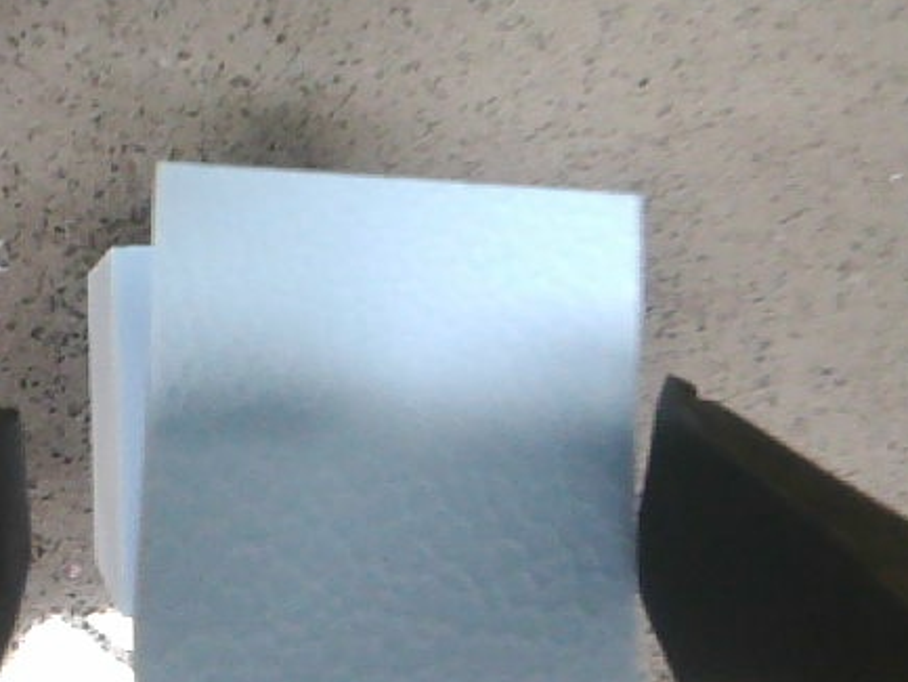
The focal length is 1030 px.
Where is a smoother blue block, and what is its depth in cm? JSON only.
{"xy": [386, 477], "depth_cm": 11.9}
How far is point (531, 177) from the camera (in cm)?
26.6
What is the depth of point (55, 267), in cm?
22.8
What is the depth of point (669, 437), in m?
0.110
